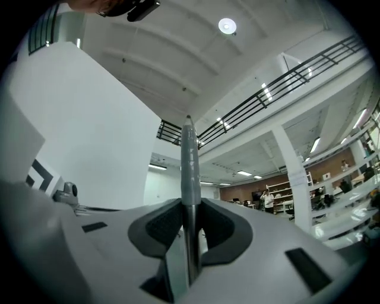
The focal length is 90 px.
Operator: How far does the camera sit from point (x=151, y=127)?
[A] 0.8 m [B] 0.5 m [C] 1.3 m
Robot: [A]
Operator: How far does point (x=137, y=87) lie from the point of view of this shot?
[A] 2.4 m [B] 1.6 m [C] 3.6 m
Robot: [C]
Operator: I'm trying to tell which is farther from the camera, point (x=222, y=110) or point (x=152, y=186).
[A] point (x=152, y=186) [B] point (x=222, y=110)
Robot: [B]
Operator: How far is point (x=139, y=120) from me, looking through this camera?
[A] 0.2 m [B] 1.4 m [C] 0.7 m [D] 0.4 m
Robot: [C]
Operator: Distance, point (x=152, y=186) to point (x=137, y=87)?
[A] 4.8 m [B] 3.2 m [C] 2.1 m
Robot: [A]
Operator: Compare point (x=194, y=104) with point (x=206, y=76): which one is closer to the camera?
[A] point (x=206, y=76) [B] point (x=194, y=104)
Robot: [A]
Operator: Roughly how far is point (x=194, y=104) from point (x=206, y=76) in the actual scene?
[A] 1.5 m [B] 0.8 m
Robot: [A]
